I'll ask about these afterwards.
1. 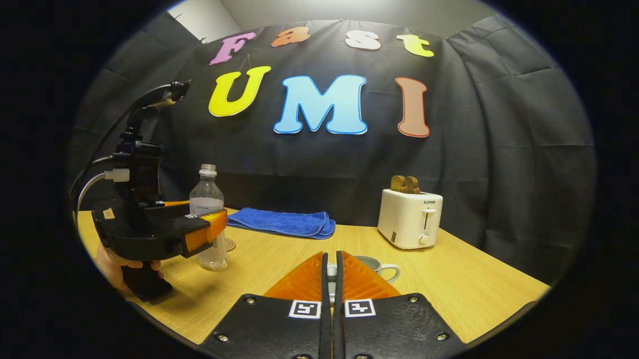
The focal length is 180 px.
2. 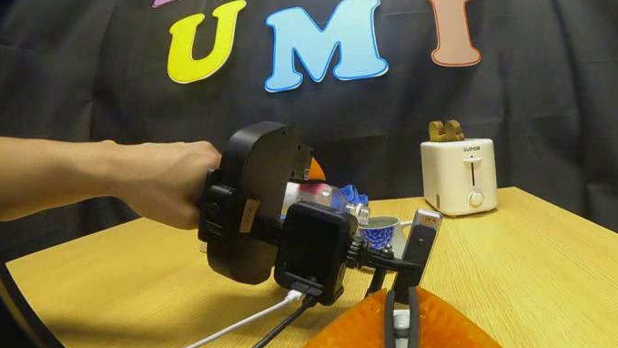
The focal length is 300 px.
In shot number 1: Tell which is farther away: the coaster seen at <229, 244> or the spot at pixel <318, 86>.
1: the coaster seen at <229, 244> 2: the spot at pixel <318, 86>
2
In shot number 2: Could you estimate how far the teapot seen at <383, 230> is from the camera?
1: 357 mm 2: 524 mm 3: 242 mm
1
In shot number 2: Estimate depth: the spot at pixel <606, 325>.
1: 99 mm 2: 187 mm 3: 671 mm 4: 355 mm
1
